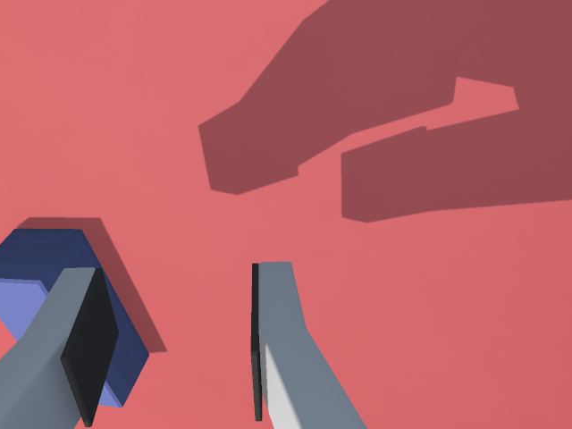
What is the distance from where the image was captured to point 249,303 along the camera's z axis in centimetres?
19.2

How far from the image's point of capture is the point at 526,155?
0.131m

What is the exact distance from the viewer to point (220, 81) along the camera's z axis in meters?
0.138

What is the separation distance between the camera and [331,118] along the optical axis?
0.137m

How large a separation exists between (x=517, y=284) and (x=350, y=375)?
0.252ft

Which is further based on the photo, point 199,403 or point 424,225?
point 199,403

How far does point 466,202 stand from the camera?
144 mm

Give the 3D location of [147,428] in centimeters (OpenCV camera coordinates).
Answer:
(-7.3, 11.2, 27.8)

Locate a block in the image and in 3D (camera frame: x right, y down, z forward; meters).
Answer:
[30,281], at (-0.082, 0.022, 0.169)

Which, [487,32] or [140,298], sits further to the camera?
[140,298]

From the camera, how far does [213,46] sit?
0.433ft

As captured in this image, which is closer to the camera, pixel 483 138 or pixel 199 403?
pixel 483 138

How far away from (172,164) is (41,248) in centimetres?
6.1

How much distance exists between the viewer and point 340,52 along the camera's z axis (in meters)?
0.125

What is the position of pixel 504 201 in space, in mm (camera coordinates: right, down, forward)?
(57, -3, 141)

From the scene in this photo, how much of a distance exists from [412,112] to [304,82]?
0.090 ft

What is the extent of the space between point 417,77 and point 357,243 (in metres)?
0.056

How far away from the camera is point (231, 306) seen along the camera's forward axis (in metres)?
0.196
